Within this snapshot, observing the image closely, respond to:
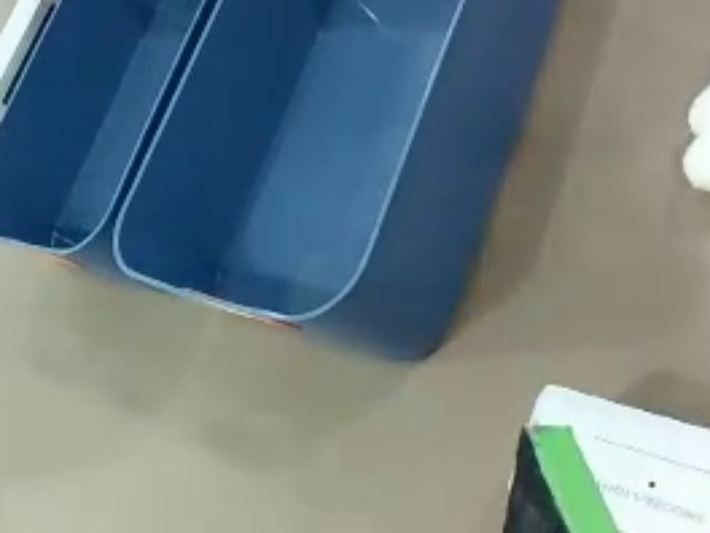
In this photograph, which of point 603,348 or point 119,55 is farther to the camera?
point 119,55

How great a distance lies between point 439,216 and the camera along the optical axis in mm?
496

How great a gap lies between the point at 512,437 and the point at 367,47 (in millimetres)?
294

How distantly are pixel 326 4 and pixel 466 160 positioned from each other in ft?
0.743

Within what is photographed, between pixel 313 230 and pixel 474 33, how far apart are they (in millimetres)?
182

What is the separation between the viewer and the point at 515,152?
54.9cm

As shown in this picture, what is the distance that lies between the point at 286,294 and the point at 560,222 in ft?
0.602

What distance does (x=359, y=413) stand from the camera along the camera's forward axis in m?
0.545

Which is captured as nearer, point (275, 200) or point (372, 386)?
point (372, 386)

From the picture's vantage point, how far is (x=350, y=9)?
672 mm

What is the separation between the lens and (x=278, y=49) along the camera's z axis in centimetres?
65.1

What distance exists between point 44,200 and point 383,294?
398 mm

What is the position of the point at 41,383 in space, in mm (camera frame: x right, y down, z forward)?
(-239, 93, 726)

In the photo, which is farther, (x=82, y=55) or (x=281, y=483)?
(x=82, y=55)

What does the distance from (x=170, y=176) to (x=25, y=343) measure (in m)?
0.247

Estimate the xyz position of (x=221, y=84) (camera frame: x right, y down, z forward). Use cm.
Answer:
(-8.5, -11.7, 62.1)

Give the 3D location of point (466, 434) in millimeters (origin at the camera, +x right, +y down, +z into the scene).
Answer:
(58, 86, 499)

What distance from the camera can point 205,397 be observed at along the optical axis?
0.617 metres

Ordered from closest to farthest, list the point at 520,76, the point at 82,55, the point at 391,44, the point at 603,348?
the point at 603,348
the point at 520,76
the point at 391,44
the point at 82,55

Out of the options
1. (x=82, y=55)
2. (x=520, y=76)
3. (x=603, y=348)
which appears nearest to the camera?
(x=603, y=348)

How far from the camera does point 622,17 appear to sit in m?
0.540

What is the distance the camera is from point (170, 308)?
0.672 meters

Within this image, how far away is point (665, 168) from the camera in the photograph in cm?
49.1
